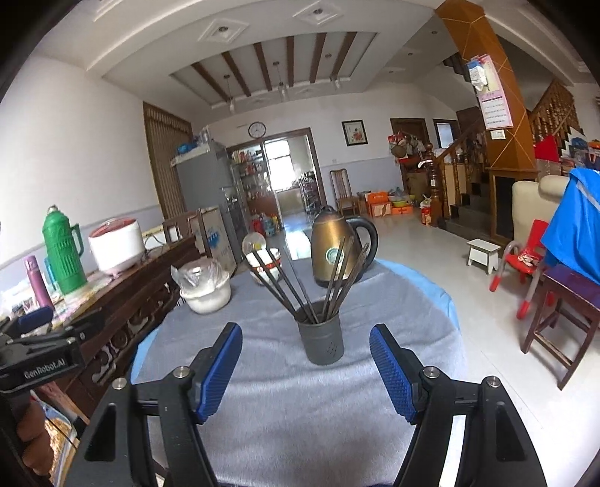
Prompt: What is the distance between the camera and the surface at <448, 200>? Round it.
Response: 106 inches

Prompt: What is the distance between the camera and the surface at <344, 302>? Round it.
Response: 23 inches

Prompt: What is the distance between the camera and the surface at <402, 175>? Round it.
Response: 180 inches

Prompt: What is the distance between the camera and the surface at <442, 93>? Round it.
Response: 136 inches

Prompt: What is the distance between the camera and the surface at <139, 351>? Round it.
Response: 20 inches

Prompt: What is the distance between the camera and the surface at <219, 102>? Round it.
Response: 125 inches

